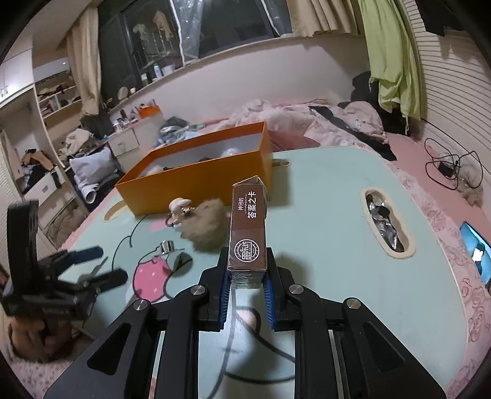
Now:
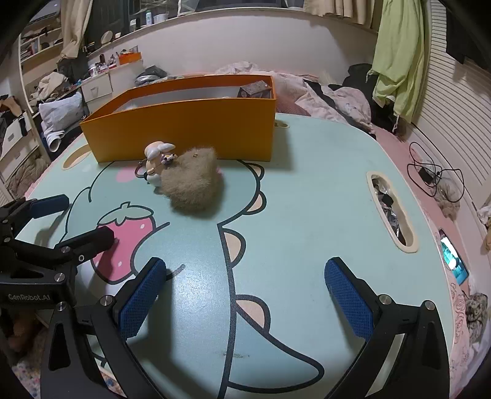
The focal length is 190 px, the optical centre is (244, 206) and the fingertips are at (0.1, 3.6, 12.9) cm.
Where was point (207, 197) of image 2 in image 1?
[217, 237]
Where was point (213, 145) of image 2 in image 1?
[220, 196]
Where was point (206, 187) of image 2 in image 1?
[215, 230]
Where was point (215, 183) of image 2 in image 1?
[225, 225]
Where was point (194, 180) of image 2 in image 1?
[205, 226]
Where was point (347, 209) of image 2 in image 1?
[337, 230]
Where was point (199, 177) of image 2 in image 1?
[209, 223]
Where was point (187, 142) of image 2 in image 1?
[202, 195]
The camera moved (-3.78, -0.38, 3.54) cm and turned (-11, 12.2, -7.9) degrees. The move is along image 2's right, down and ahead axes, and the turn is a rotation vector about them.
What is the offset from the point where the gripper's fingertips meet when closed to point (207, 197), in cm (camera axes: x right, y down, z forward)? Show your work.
Same point in image 1: (217, 237)
Lens distortion: small
Without the rotation = (217, 237) rotated by (11, -12.2, 7.9) degrees = (173, 194)
Parallax in x = 173 - 207 = -34 px
Pixels from centre = 173 - 244 = -71 px
Depth = (focal length * move right - pixels from centre * move ahead) / parallax = (190 * (-3.78) - (-71) * 3.54) / (-34) = (-718.2 - (-251.34)) / (-34) = -466.86 / (-34) = 13.7 cm
Right of the camera = (x - centre x) * depth / focal length = (207 - 244) * 13.7 / 190 = -2.7 cm
Down from the camera = (y - centre y) * depth / focal length = (197 - 206) * 13.7 / 190 = -0.6 cm
From the fingertips = (right, down, depth) - fingertips = (-2.7, -0.6, 13.7) - (0.1, 3.6, 12.9) = (-2.8, -4.2, 0.8) cm
Between the fingers? no
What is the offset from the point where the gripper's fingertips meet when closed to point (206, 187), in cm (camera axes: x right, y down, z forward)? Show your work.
Same point in image 1: (215, 230)
Lens distortion: small
Without the rotation = (215, 230) rotated by (11, -12.2, 7.9) degrees = (171, 186)
Parallax in x = 171 - 206 = -35 px
Pixels from centre = 171 - 244 = -73 px
Depth = (focal length * move right - pixels from centre * move ahead) / parallax = (190 * (-3.78) - (-73) * 3.54) / (-35) = (-718.2 - (-258.42)) / (-35) = -459.78 / (-35) = 13.1 cm
Right of the camera = (x - centre x) * depth / focal length = (206 - 244) * 13.1 / 190 = -2.6 cm
Down from the camera = (y - centre y) * depth / focal length = (187 - 206) * 13.1 / 190 = -1.3 cm
From the fingertips = (right, down, depth) - fingertips = (-2.6, -1.3, 13.1) - (0.1, 3.6, 12.9) = (-2.7, -4.9, 0.2) cm
Between the fingers? no
